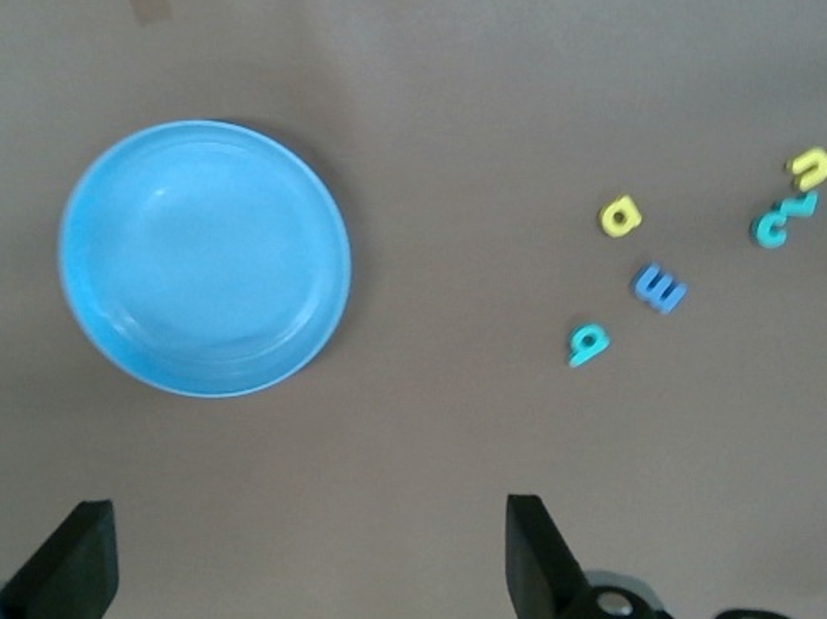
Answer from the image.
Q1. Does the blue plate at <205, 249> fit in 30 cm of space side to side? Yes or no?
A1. Yes.

